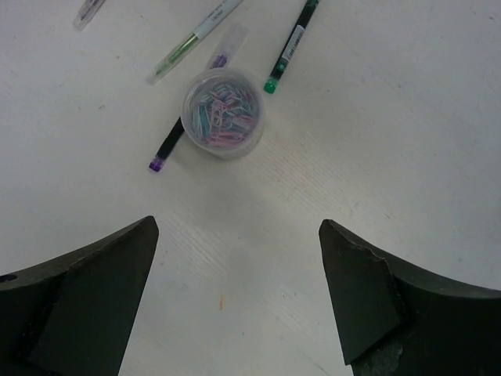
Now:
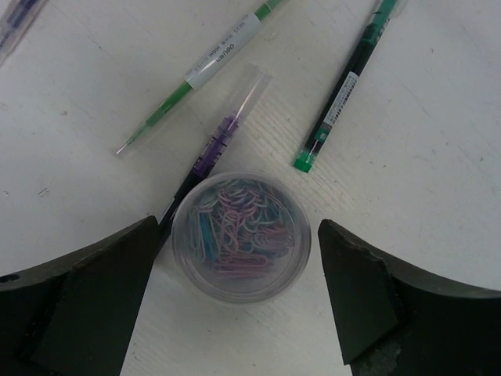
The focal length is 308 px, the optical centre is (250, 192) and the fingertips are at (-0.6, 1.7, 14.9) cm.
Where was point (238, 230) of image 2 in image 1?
[222, 114]
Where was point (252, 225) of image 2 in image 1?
[231, 111]
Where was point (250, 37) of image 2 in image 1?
[234, 7]
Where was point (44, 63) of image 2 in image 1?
[107, 26]
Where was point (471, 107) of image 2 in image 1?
[388, 50]
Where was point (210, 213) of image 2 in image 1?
[205, 106]
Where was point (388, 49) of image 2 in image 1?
[325, 13]
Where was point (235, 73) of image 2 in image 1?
[224, 29]
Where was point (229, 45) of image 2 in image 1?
[220, 10]
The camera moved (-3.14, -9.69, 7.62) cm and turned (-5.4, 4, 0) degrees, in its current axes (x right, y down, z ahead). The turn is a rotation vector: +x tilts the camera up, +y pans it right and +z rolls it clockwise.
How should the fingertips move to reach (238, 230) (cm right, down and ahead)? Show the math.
In image 1: (222, 114)
Lens distortion: small
With the camera's turn undone = (222, 114) rotated by (5.4, -4, 0) degrees = (199, 81)
Disparity in y = 81 - 230 = -149 px
Pixels from centre = 81 - 192 = -111 px
Depth = (focal length · move down - pixels from centre · move ahead) / disparity = (308 · (-9.69) - (-111) · 7.62) / (-149) = (-2984.52 - (-845.82)) / (-149) = -2138.7 / (-149) = 14.4 cm
Right of the camera = (x - centre x) · depth / focal length = (238 - 250) · 14.4 / 308 = -0.6 cm
Down from the camera = (y - centre y) · depth / focal length = (230 - 192) · 14.4 / 308 = 1.8 cm
Offset = (right, down, depth) - fingertips = (-0.6, 1.8, 14.4) - (-0.6, 1.7, 14.9) = (0.0, 0.1, -0.5) cm
Is that point where the fingertips would close? yes
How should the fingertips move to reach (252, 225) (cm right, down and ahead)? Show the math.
In image 1: (231, 111)
Lens distortion: small
With the camera's turn undone = (231, 111) rotated by (5.4, -4, 0) degrees = (208, 78)
Disparity in y = 78 - 225 = -147 px
Pixels from centre = 78 - 192 = -114 px
Depth = (focal length · move down - pixels from centre · move ahead) / disparity = (308 · (-9.69) - (-114) · 7.62) / (-147) = (-2984.52 - (-868.68)) / (-147) = -2115.84 / (-147) = 14.4 cm
Right of the camera = (x - centre x) · depth / focal length = (252 - 250) · 14.4 / 308 = 0.1 cm
Down from the camera = (y - centre y) · depth / focal length = (225 - 192) · 14.4 / 308 = 1.5 cm
Offset = (right, down, depth) - fingertips = (0.1, 1.5, 14.4) - (-0.6, 1.7, 14.9) = (0.7, -0.2, -0.5) cm
Is that point where the fingertips would close? yes
